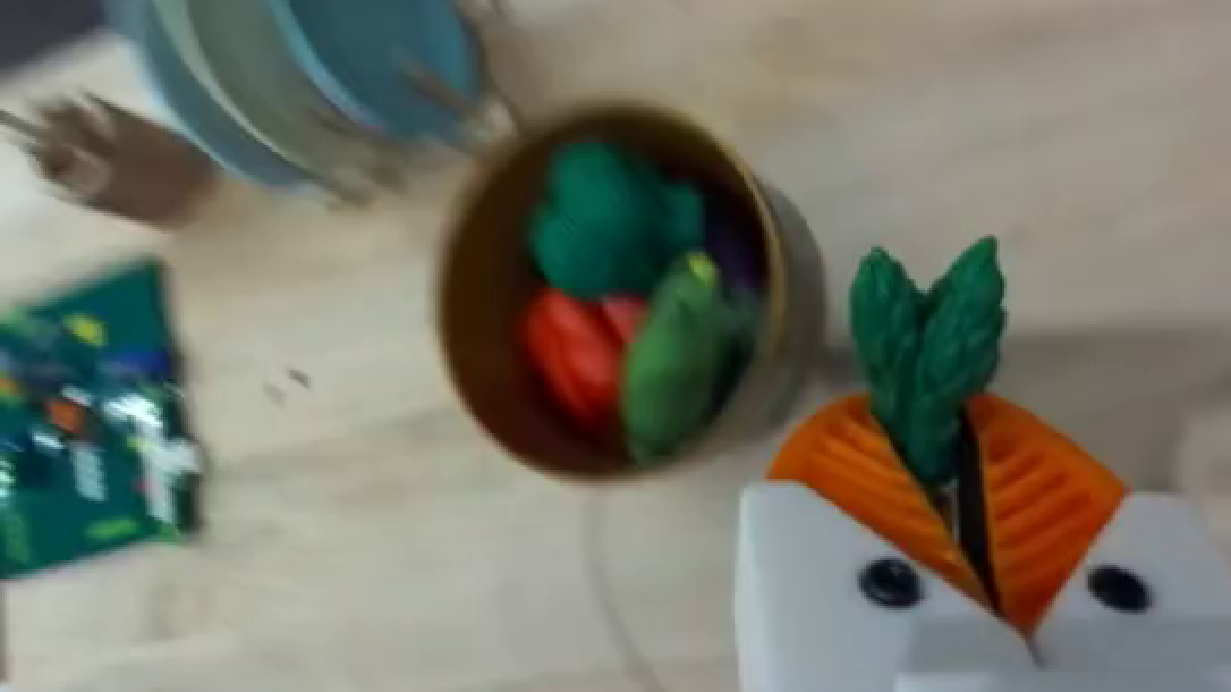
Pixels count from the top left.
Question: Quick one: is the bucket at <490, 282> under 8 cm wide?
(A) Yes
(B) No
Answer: (B)

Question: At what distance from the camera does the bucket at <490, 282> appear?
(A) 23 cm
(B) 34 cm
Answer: (B)

